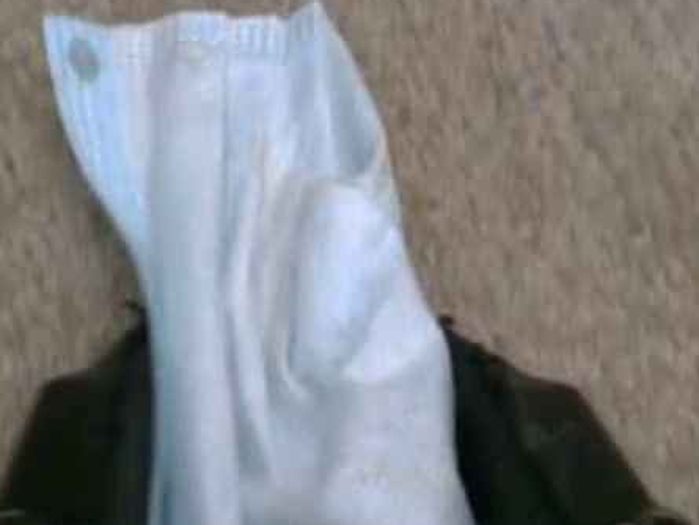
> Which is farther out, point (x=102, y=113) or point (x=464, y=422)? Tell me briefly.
Point (x=102, y=113) lies farther out.
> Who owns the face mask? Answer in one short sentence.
The photo can't show who owns it.
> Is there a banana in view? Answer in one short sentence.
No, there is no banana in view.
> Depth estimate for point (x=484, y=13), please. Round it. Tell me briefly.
Maybe 8 inches.
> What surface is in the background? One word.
Carpet
